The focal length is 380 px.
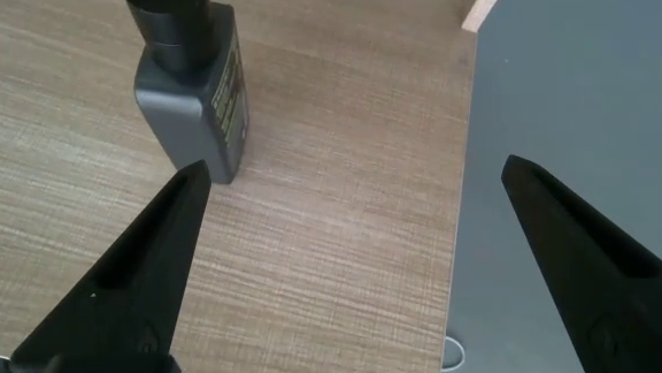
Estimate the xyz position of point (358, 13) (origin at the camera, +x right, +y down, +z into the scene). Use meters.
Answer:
(0.024, -0.155, 0.335)

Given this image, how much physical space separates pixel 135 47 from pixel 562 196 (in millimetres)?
308

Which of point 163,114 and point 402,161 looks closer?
point 163,114

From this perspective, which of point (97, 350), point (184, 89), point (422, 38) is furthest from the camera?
point (422, 38)

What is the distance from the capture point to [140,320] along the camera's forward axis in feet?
0.243

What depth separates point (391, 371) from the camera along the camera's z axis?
0.230 metres

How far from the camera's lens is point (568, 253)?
8.8 centimetres

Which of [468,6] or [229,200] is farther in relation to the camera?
[468,6]

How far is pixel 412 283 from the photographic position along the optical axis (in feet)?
0.831

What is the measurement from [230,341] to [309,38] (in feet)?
0.792

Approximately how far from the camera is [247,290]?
0.773 feet

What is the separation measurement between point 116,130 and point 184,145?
0.098 meters

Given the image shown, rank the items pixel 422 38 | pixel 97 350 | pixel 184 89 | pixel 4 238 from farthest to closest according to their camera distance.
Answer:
pixel 422 38, pixel 4 238, pixel 184 89, pixel 97 350

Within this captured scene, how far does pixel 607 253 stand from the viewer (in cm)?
8.3

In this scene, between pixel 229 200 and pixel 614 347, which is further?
pixel 229 200

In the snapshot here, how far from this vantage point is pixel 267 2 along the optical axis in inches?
12.73

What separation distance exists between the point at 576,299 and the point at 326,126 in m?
0.224

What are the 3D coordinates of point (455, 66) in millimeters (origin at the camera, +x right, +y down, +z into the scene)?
(109, -105, 329)

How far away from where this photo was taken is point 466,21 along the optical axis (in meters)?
0.340

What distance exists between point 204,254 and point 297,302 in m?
0.067

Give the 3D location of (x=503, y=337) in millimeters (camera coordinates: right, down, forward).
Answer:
(471, 414, 1020)

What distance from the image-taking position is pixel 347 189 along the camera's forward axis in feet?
0.891

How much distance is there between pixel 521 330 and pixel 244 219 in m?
1.033
